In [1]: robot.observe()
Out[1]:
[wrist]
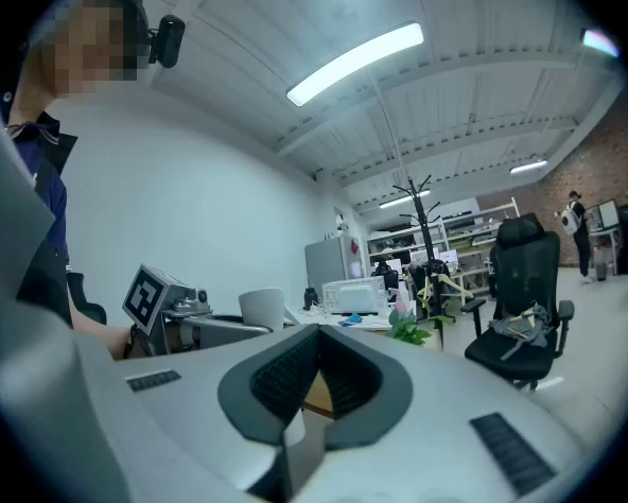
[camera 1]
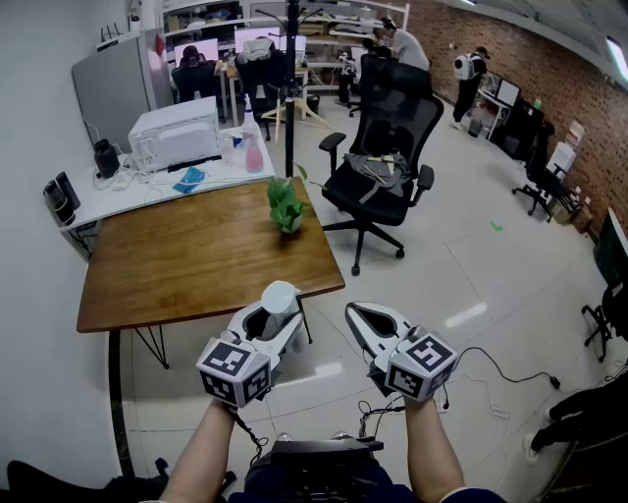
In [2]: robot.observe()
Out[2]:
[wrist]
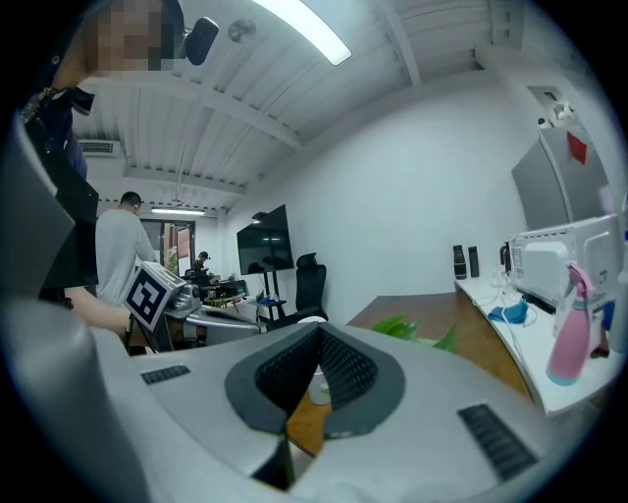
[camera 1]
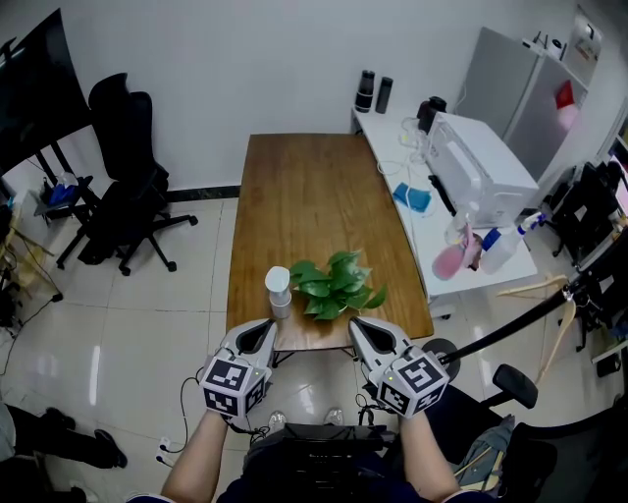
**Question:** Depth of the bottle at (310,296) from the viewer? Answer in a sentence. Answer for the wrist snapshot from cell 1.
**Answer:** The camera is 1.4 meters from the bottle at (310,296).

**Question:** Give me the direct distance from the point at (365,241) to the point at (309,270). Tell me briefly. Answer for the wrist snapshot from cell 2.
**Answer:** ~0.7 meters

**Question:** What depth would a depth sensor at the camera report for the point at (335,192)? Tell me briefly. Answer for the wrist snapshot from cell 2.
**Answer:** Maybe 1.5 meters.

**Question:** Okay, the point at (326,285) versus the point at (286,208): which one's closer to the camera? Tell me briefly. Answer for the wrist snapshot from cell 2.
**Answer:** The point at (326,285), it seems.

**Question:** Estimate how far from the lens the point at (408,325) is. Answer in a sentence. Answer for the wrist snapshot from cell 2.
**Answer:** It's 0.2 meters away.

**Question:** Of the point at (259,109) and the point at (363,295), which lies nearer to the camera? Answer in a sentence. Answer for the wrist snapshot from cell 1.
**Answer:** That would be the point at (363,295).

